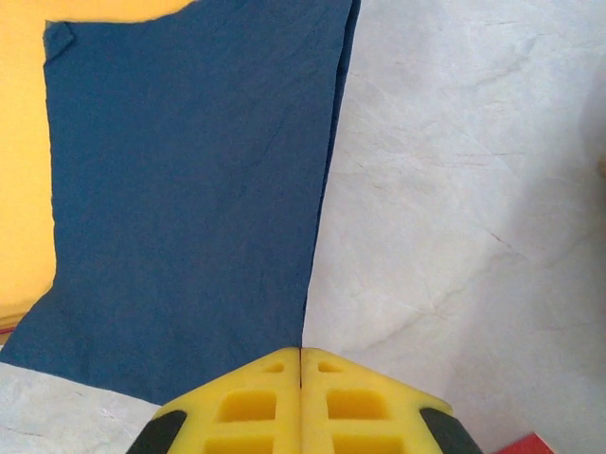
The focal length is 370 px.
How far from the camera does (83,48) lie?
220 millimetres

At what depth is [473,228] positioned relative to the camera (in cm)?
26.0

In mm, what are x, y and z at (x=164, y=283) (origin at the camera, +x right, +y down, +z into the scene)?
(-88, 36, 244)

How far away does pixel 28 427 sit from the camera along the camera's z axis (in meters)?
0.26

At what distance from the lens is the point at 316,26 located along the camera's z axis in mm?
241

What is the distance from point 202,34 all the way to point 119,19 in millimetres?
48

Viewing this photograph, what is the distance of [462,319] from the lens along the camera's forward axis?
0.861 ft

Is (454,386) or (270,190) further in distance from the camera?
(454,386)

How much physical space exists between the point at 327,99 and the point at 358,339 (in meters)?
0.16

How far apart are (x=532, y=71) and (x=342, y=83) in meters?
0.13

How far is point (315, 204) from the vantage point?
9.59 inches

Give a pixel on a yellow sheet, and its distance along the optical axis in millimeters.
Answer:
(24,170), 223 millimeters

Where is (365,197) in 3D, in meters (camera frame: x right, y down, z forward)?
(0.047, -0.021, 0.257)

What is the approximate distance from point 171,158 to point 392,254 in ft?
0.53

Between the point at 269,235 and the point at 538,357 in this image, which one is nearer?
the point at 269,235

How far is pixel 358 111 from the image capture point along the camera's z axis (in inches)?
10.04

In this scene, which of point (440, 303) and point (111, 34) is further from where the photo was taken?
point (440, 303)

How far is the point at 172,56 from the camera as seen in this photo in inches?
9.18
